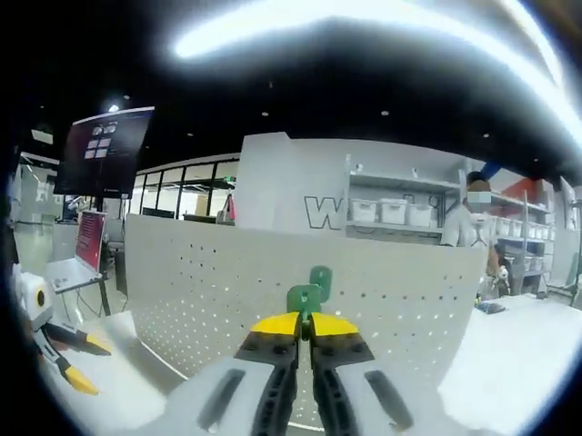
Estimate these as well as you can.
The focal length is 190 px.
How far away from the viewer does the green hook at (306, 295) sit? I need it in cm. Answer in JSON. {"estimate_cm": 13.2}
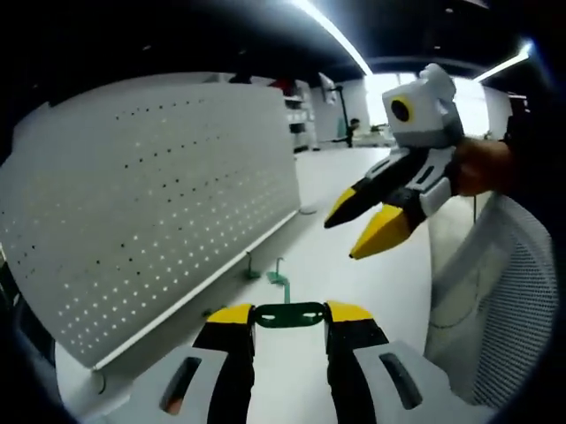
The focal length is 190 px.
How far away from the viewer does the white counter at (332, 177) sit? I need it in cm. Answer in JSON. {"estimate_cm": 87.4}
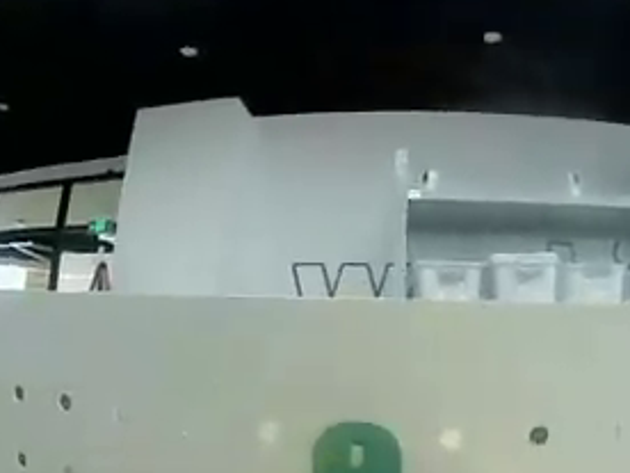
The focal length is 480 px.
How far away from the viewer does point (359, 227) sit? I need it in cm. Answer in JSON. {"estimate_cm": 265.0}
